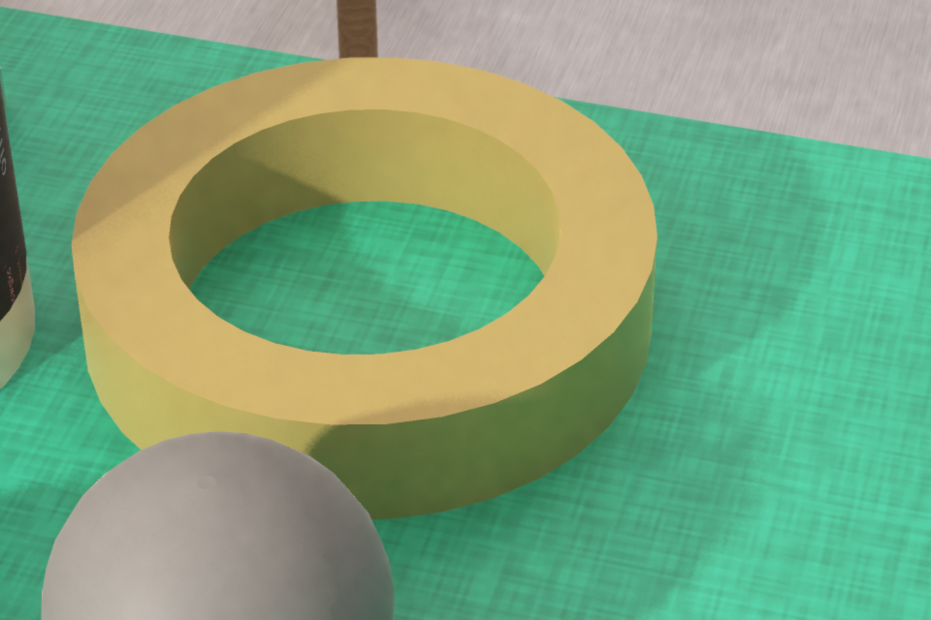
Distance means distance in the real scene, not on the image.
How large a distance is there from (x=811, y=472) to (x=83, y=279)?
0.14 metres

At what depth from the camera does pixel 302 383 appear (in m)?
0.45

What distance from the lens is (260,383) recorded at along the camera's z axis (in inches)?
17.69

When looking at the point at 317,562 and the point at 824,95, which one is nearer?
the point at 317,562

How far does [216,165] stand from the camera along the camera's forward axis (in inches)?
19.78

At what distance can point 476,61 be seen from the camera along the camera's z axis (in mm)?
1916

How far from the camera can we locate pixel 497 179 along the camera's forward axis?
51.1 cm

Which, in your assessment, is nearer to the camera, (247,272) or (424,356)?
(424,356)

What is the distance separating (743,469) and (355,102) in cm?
11.5

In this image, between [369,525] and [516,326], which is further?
[516,326]

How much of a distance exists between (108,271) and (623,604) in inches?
4.63

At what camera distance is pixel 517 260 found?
0.51 metres

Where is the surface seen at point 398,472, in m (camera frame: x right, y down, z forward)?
(-0.012, 0.029, 0.449)

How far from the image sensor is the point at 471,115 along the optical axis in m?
0.51

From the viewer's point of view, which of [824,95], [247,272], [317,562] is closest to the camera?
[317,562]

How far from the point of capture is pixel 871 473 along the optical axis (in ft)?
1.53

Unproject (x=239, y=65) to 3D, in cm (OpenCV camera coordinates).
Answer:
(-5.1, -5.6, 56.6)

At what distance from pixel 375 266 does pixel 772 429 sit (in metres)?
0.09

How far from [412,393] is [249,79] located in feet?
0.34

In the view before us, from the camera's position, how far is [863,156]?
539mm

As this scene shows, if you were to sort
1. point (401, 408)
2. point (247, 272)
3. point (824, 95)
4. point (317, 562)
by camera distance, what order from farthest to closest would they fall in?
point (824, 95), point (247, 272), point (401, 408), point (317, 562)

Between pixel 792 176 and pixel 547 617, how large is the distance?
0.14 m

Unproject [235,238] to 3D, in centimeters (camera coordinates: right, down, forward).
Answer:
(-4.8, -1.5, 51.8)
